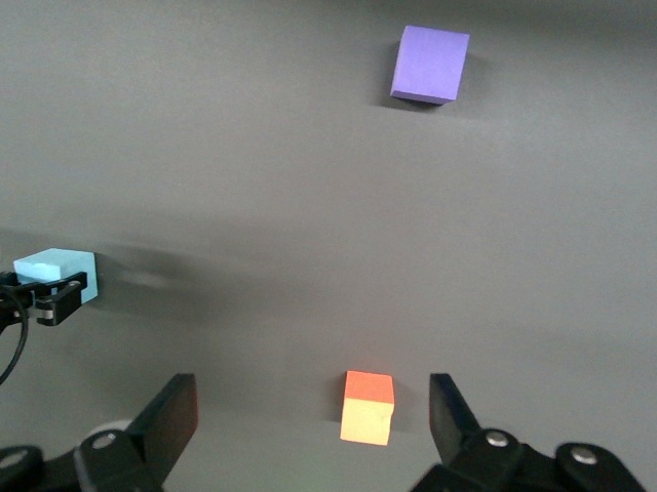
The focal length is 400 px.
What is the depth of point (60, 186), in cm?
50.5
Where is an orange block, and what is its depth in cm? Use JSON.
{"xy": [368, 407], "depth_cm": 48.4}
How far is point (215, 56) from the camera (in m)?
0.45
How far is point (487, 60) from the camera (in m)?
0.43
